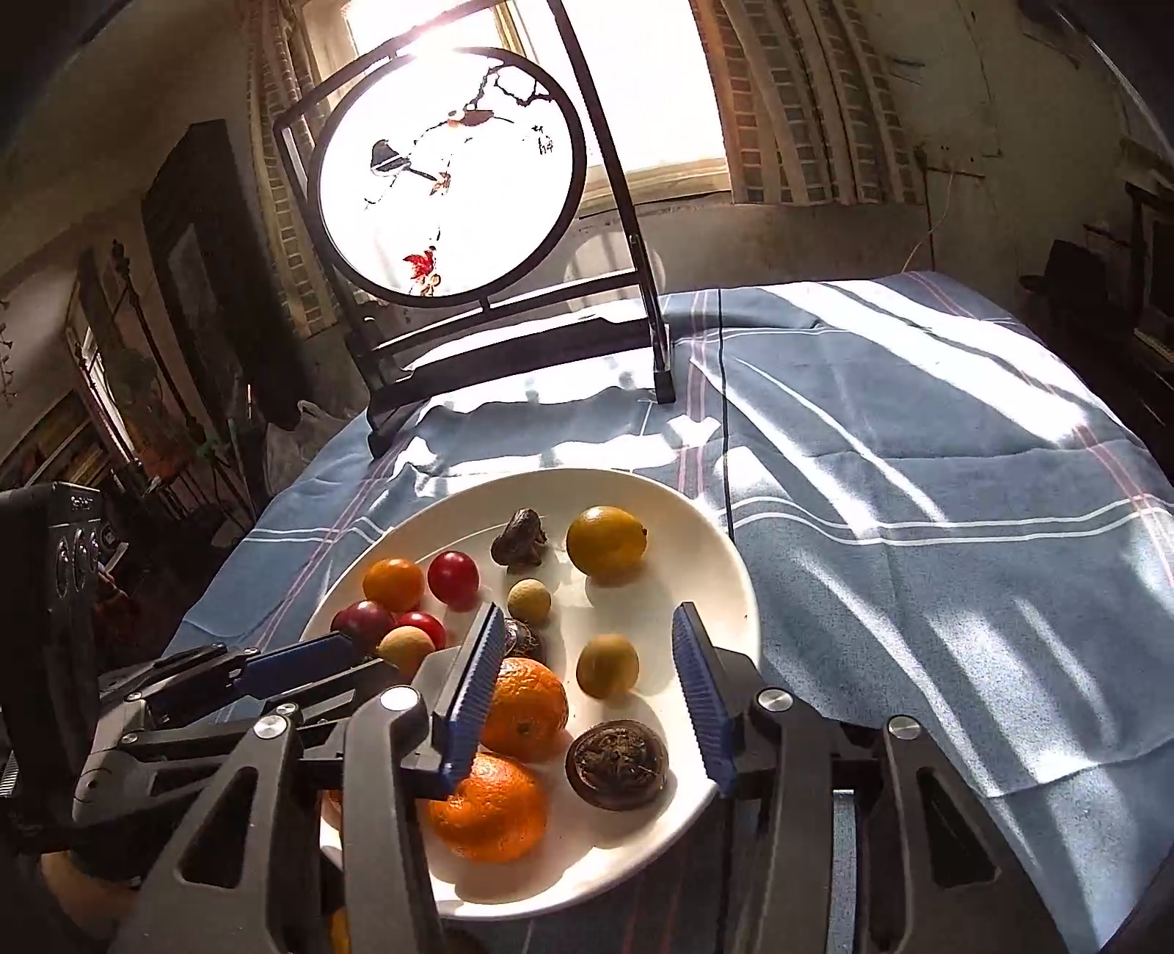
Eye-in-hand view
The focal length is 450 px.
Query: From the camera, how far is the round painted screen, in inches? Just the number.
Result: 13.8
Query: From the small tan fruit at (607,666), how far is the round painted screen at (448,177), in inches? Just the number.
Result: 17.9
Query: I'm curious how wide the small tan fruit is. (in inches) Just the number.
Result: 1.1
